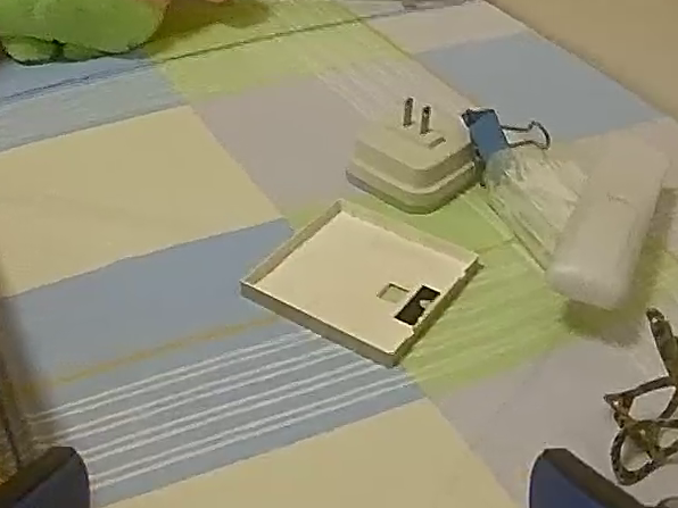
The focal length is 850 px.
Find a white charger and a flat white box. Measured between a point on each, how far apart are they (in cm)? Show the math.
White charger: at (412, 159), depth ≈ 45.6 cm
Flat white box: at (358, 292), depth ≈ 41.2 cm
Difference in the image plane ≈ 7.6 cm
Depth difference = 45.6 - 41.2 = 4.4 cm
Straight-line distance = sqrt(difference in the image plane^2 + depth difference^2) = sqrt(7.6^2 + 4.4^2) = 8.8 cm
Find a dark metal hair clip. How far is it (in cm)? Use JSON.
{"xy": [671, 409], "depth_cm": 33.0}
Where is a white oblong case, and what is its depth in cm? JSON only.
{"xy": [609, 222], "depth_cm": 37.9}
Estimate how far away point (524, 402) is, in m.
0.356
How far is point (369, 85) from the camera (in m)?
0.575
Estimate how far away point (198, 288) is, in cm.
41.7
